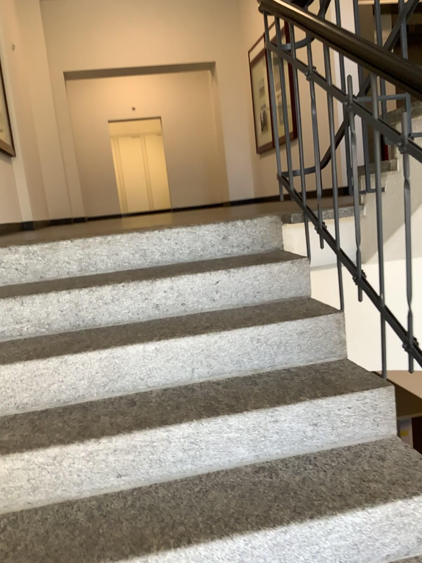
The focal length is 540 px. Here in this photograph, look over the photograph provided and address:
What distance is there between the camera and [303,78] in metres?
2.05

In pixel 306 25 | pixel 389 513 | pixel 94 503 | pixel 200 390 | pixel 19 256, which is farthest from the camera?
pixel 19 256

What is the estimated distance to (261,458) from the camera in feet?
4.96

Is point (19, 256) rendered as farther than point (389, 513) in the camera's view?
Yes

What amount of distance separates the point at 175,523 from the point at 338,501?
0.39 meters

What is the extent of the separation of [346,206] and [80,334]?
1.19m

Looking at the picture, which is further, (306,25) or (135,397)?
(306,25)

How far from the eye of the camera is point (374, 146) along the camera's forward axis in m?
1.61

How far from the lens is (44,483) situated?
1.39m

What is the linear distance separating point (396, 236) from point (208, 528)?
1094 millimetres

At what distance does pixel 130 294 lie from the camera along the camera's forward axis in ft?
6.51

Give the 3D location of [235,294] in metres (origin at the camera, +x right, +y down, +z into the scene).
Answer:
(0.09, 0.05, 2.04)

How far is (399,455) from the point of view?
145cm

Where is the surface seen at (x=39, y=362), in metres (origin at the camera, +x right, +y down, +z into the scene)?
(-0.53, 0.25, 1.65)

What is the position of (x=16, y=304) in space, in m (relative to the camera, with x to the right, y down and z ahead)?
(-0.69, 0.08, 1.93)

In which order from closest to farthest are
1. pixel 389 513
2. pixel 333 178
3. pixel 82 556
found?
pixel 82 556
pixel 389 513
pixel 333 178

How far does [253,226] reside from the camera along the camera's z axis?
2365 mm

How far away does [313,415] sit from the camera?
1518 millimetres

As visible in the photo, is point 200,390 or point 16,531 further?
point 200,390

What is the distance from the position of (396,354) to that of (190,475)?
1183mm

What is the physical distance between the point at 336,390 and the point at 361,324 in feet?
3.06

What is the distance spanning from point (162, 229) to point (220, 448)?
115 centimetres

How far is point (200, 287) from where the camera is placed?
6.65ft
